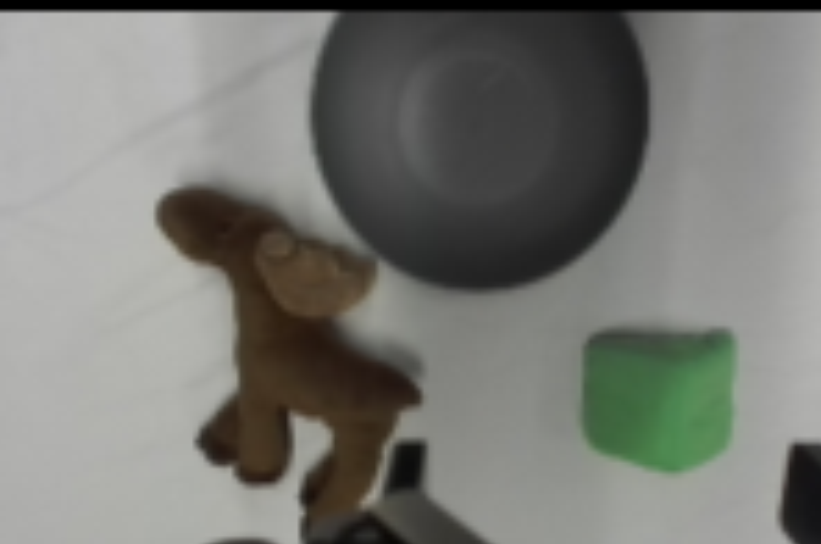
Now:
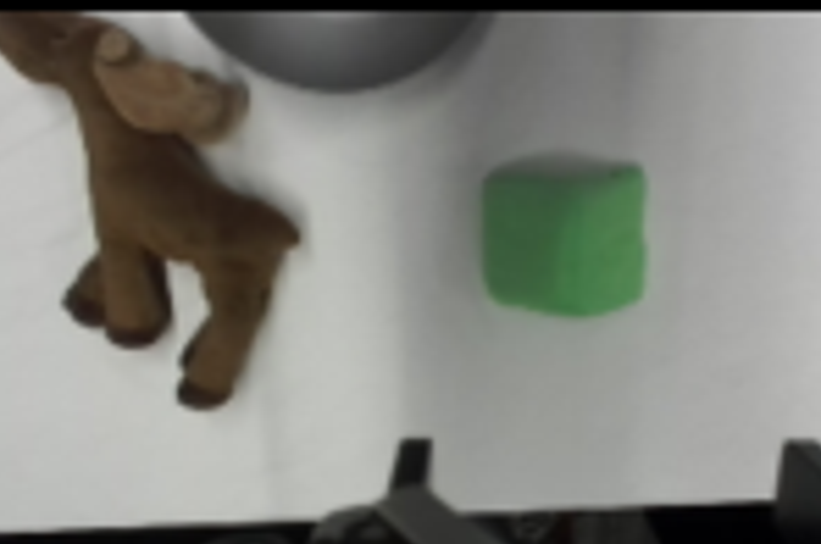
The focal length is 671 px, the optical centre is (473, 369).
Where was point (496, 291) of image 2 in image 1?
[596, 445]
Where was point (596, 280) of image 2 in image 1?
[691, 442]
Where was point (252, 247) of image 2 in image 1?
[380, 409]
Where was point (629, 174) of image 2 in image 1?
[721, 340]
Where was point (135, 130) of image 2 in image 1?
[290, 315]
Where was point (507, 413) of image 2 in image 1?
out of view
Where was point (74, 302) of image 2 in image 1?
[207, 442]
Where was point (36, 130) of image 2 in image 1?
[184, 291]
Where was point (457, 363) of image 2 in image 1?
[550, 499]
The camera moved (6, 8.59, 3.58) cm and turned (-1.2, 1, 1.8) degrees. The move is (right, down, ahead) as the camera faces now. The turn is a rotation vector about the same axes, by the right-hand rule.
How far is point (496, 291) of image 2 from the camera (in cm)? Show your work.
Match in image 1: (596, 445)
Lens distortion: small
With the camera's turn undone = (596, 445) rotated by (1.2, -1, -1.8) degrees = (586, 427)
Parallax in y = 427 - 291 = 136 px
Pixels from centre = 427 - 369 = 58 px
Depth = (focal length · move down - pixels from centre · move ahead) / parallax = (671 · 8.59 - 58 · 3.58) / 136 = (5763.89 - 207.64) / 136 = 5556.25 / 136 = 40.9 cm
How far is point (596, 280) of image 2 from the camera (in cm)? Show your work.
Match in image 1: (691, 442)
Lens distortion: small
With the camera's turn undone = (691, 442) rotated by (1.2, -1, -1.8) degrees = (680, 421)
Parallax in y = 421 - 280 = 141 px
Pixels from centre = 421 - 369 = 52 px
Depth = (focal length · move down - pixels from centre · move ahead) / parallax = (671 · 8.59 - 52 · 3.58) / 141 = (5763.89 - 186.16) / 141 = 5577.73 / 141 = 39.6 cm
